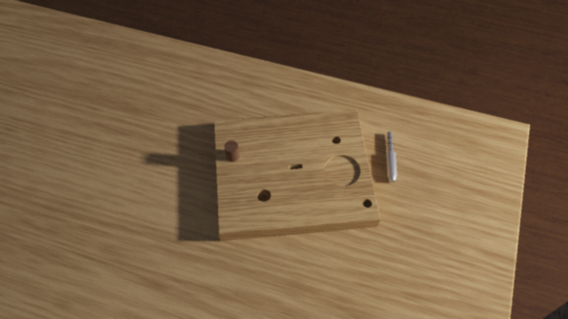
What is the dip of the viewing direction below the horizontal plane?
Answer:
59°
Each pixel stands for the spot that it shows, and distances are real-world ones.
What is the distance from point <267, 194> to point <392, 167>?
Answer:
15 cm
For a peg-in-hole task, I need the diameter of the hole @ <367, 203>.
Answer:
1 cm
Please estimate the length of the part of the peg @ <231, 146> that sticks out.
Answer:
2 cm
